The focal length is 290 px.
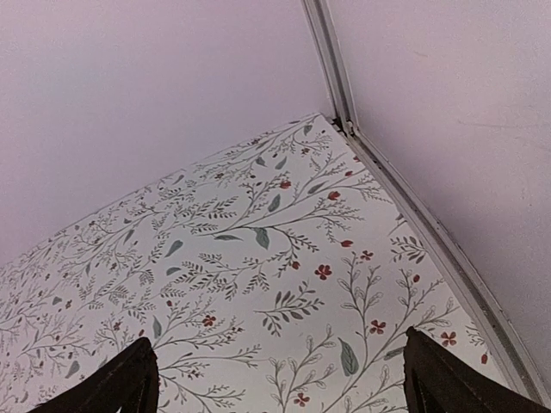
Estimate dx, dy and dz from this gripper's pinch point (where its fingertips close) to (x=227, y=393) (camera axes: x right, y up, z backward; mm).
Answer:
(-45, -114, -126)

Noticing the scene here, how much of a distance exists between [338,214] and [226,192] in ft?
0.58

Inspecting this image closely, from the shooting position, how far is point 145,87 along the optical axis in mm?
421

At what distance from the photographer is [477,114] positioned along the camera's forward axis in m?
0.18

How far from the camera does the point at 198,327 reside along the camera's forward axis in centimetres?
27.9

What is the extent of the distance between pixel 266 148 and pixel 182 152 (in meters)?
0.16

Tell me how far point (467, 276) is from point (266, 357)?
0.19 metres

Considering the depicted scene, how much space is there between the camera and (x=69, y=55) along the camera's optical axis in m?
0.35

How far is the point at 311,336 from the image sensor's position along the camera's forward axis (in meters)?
0.24

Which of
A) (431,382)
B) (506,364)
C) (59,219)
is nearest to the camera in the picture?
(431,382)

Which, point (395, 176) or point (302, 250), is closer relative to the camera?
point (302, 250)

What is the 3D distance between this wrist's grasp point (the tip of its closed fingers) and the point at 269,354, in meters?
0.17

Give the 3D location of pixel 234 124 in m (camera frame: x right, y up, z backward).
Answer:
(-0.074, 0.141, -0.499)

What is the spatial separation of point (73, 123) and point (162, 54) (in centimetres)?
20.6

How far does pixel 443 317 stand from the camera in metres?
0.20

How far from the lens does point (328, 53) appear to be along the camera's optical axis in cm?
42.1

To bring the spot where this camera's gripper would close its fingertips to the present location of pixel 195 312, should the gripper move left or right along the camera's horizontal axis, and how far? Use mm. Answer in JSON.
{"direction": "left", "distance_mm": 89}

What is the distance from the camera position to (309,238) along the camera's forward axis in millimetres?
316

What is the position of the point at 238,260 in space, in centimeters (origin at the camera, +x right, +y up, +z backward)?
(-4.3, -6.3, -32.6)

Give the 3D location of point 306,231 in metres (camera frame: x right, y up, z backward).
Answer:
(0.032, -0.030, -0.325)

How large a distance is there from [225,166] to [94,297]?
0.30 metres

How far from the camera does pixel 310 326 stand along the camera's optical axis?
24.5cm

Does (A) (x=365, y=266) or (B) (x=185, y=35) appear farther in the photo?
(B) (x=185, y=35)

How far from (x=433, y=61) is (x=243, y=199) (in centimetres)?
29.0

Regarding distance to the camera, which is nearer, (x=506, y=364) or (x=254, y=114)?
(x=506, y=364)

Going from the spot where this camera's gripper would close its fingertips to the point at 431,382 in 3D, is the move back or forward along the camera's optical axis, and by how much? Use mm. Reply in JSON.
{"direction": "back", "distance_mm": 20}

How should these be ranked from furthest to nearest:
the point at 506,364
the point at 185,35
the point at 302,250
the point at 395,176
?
the point at 185,35 → the point at 395,176 → the point at 302,250 → the point at 506,364
